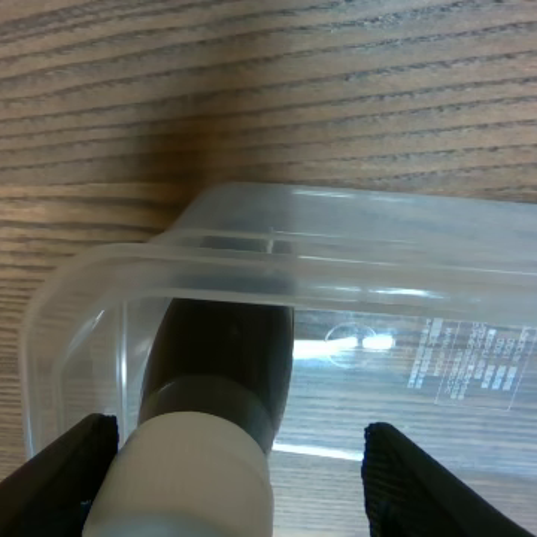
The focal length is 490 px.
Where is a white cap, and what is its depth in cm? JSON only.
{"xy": [187, 487], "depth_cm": 7.0}
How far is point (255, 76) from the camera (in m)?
0.152
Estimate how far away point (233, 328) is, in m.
0.108
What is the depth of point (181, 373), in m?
0.096
